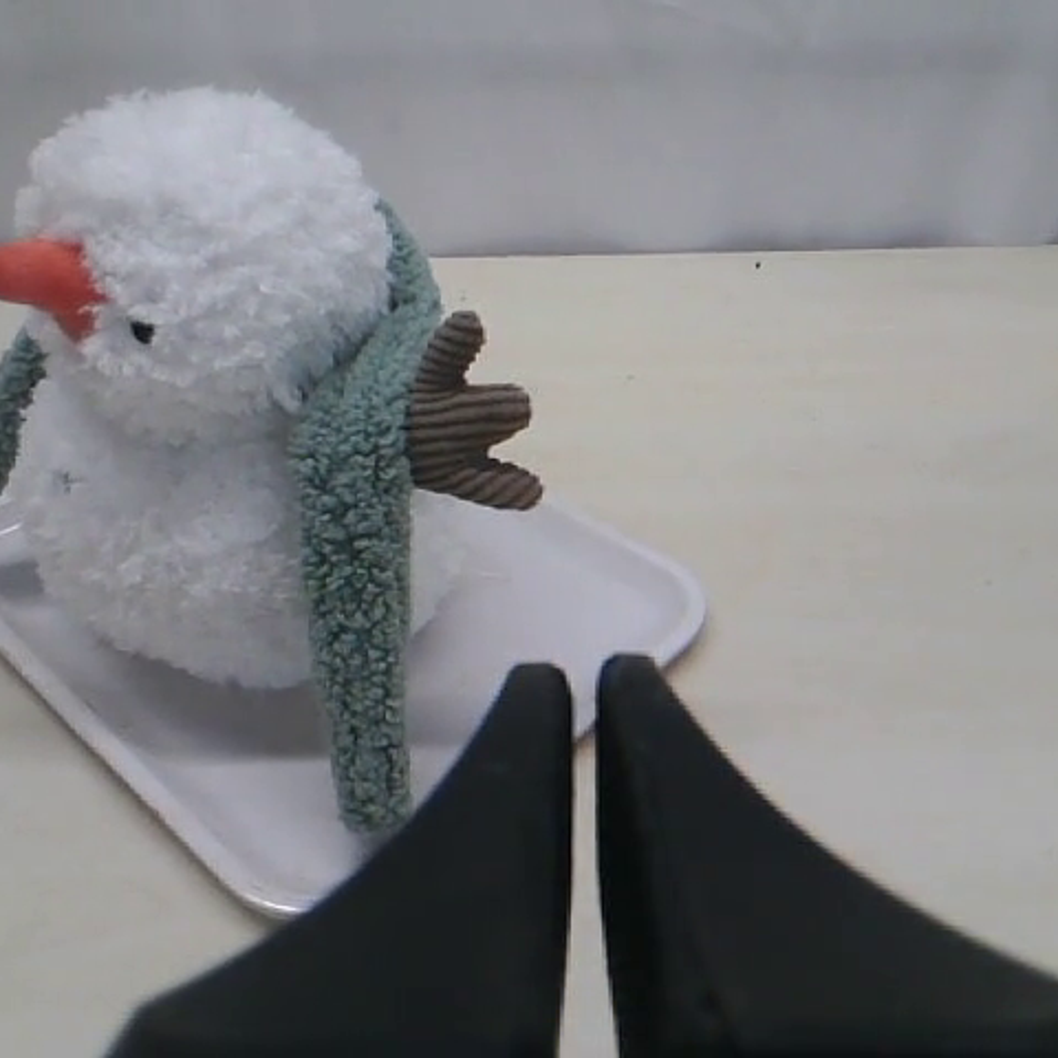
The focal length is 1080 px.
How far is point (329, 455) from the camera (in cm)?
28.8
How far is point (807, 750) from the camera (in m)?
0.358
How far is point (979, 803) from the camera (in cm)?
34.1
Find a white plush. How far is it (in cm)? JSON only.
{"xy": [230, 232], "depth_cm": 27.7}
